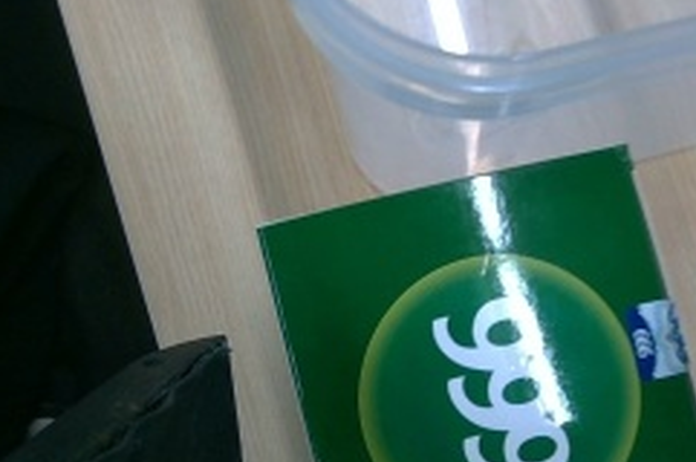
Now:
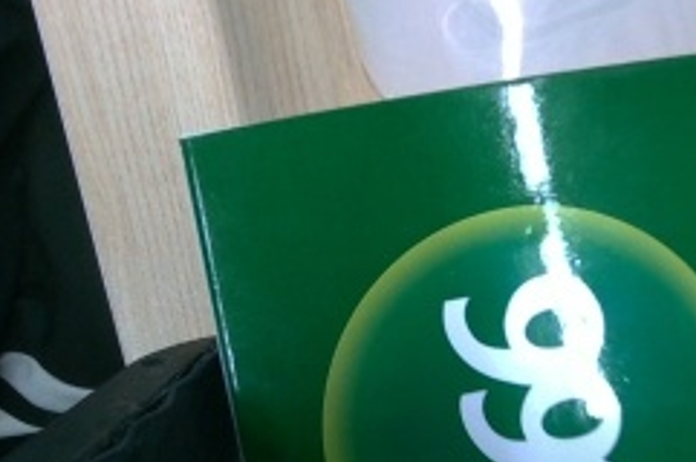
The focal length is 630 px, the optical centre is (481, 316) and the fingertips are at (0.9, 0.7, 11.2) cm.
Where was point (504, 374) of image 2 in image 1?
[475, 364]
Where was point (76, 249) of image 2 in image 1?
[109, 319]
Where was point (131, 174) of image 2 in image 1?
[176, 254]
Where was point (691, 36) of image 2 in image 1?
[603, 127]
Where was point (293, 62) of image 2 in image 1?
[298, 160]
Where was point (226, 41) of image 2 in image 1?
[246, 148]
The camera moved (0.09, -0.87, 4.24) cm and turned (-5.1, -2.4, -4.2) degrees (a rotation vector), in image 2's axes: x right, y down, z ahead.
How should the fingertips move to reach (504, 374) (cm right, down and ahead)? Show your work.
In image 1: (475, 364)
Lens distortion: small
With the camera's turn undone = (475, 364) rotated by (5.1, 2.4, 4.2) degrees = (500, 308)
Disparity in y = 308 - 374 = -66 px
Pixels from centre = 308 - 316 = -8 px
Depth = (focal length * move down - pixels from centre * move ahead) / disparity = (630 * (-0.87) - (-8) * 4.24) / (-66) = (-548.1 - (-33.92)) / (-66) = -514.18 / (-66) = 7.8 cm
Right of the camera = (x - centre x) * depth / focal length = (504 - 481) * 7.8 / 630 = 0.3 cm
Down from the camera = (y - centre y) * depth / focal length = (374 - 316) * 7.8 / 630 = 0.7 cm
From the fingertips = (right, down, depth) - fingertips = (0.3, 0.7, 7.8) - (0.9, 0.7, 11.2) = (-0.6, 0.0, -3.4) cm
Is that point where the fingertips would close? maybe
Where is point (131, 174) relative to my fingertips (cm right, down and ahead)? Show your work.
In image 1: (176, 254)
Lens distortion: small
With the camera's turn undone = (176, 254) rotated by (5.1, 2.4, 4.2) degrees = (211, 177)
Disparity in x = 211 - 131 = 80 px
Pixels from centre = 211 - 481 = -270 px
Depth = (focal length * move right - pixels from centre * move ahead) / disparity = (630 * 0.09 - (-270) * 4.24) / 80 = (56.7 - (-1144.8)) / 80 = 1201.5 / 80 = 15.0 cm
Right of the camera = (x - centre x) * depth / focal length = (131 - 481) * 15.0 / 630 = -8.3 cm
Down from the camera = (y - centre y) * depth / focal length = (174 - 316) * 15.0 / 630 = -3.4 cm
From the fingertips = (right, down, depth) - fingertips = (-8.3, -3.4, 15.0) - (0.9, 0.7, 11.2) = (-9.2, -4.1, 3.8) cm
Is that point where the fingertips would close? no
